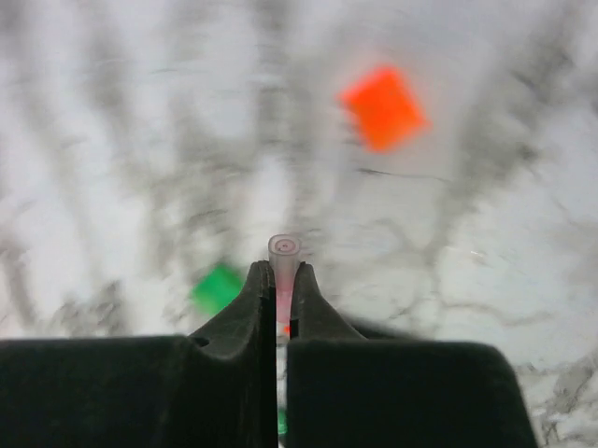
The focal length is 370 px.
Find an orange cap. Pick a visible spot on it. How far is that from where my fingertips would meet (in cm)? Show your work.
Where the fingertips would meet: pixel (287, 274), depth ~ 14.9 cm
Orange cap: pixel (389, 116), depth ~ 16.5 cm
Ahead = object depth - fingertip depth = 16.5 - 14.9 = 1.6 cm
Right of the fingertips ~ 4.5 cm
Down from the fingertips ~ -7.0 cm
Straight-line distance = sqrt(ahead**2 + right**2 + down**2) = sqrt(1.6**2 + 4.5**2 + (-7.0)**2) = 8.5 cm
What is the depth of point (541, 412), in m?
0.030
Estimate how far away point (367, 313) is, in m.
0.227
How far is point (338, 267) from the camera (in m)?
0.218
